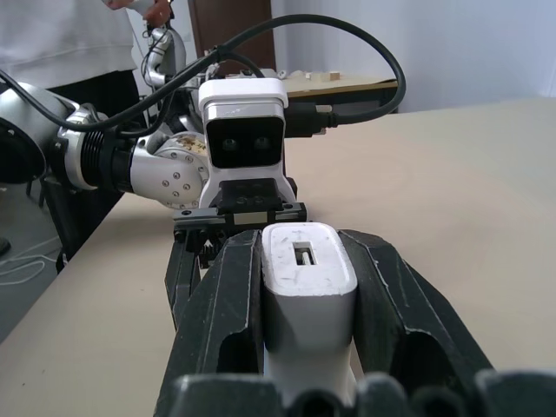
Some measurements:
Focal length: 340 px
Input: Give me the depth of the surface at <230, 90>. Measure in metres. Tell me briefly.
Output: Somewhere near 0.176 m.
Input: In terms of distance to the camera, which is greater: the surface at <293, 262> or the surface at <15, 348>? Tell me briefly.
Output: The surface at <15, 348> is deeper.
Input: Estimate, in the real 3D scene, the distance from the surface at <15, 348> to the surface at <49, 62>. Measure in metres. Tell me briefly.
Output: Around 0.797 m.
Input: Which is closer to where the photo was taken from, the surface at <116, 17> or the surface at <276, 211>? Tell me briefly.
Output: It looks like the surface at <276, 211> is nearer.
